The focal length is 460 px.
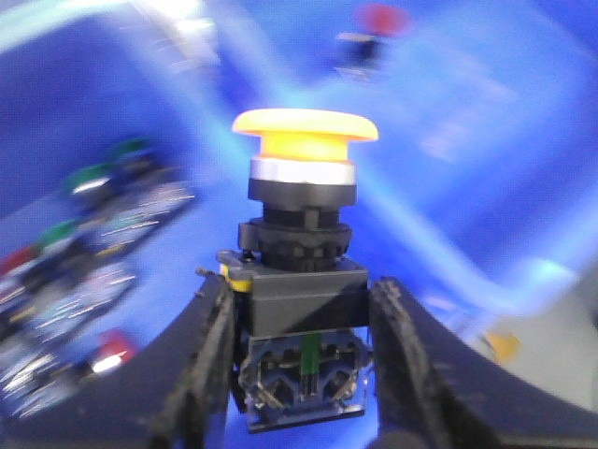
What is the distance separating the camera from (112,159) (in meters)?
0.41

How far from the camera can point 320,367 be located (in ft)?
0.29

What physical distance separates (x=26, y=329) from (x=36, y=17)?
0.22m

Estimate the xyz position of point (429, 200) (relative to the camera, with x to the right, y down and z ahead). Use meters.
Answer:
(0.127, -0.004, 0.451)

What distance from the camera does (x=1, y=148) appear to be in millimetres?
340

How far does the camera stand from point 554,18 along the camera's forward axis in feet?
1.82

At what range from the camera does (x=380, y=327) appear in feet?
0.36

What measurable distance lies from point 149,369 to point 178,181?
0.34 m

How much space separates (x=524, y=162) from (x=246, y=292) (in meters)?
0.44

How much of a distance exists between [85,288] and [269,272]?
11.57 inches

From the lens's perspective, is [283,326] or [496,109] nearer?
[283,326]

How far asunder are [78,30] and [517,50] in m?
0.46

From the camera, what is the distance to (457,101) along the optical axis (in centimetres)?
50.2

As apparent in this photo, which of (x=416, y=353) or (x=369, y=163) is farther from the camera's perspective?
(x=369, y=163)

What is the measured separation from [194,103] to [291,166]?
18.3 cm

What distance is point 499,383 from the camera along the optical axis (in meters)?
0.07

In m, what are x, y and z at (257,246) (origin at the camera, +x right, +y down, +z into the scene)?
(-0.011, 0.011, 0.124)

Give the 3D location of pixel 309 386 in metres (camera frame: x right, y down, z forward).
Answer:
(0.003, 0.045, 0.116)

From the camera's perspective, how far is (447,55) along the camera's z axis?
525 millimetres

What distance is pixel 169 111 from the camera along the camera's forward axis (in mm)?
304

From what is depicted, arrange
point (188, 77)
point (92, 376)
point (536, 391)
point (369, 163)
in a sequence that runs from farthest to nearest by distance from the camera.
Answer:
point (369, 163), point (92, 376), point (188, 77), point (536, 391)

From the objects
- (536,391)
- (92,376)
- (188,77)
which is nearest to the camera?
(536,391)
